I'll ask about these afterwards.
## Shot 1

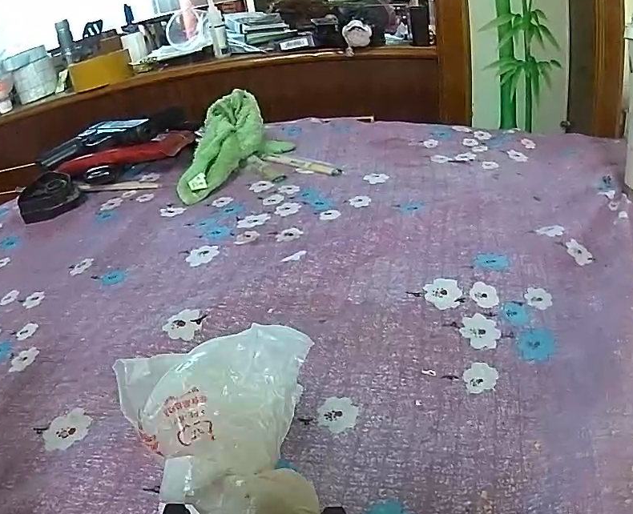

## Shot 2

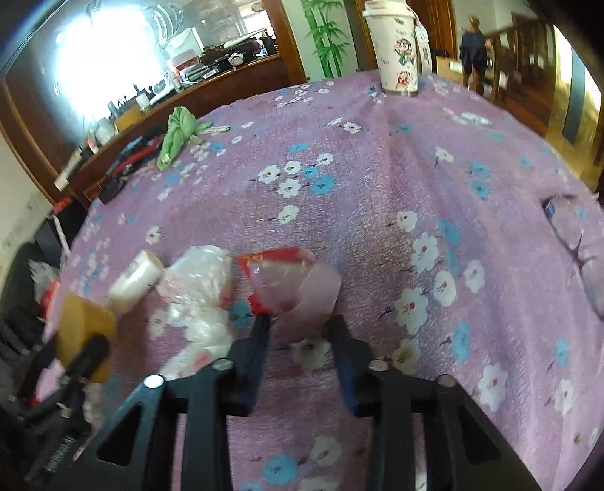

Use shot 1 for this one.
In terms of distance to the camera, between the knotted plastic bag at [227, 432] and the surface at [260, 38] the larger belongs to the surface at [260, 38].
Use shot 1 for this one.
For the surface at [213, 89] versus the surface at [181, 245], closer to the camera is the surface at [181, 245].
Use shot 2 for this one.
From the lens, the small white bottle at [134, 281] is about 6.5 inches away.
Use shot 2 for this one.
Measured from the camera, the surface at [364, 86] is 13.6 inches away.
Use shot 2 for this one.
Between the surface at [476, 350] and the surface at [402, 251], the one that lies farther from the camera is the surface at [402, 251].
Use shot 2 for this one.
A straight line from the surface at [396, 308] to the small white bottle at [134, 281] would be 8.1 inches long.
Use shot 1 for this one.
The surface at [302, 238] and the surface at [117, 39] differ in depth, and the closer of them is the surface at [302, 238].
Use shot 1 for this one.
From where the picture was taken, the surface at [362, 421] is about 8.0 inches away.
